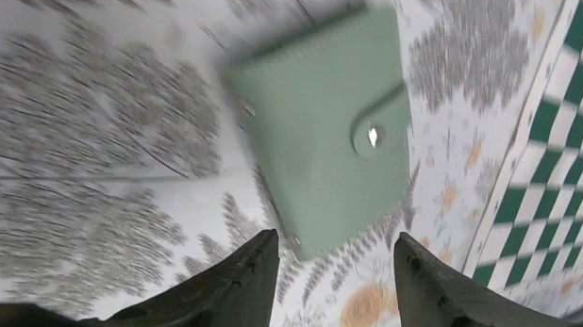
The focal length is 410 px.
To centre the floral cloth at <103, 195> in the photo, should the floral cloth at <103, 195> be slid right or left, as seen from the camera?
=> right
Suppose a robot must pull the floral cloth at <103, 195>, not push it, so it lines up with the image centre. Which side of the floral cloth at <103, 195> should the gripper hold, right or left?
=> right
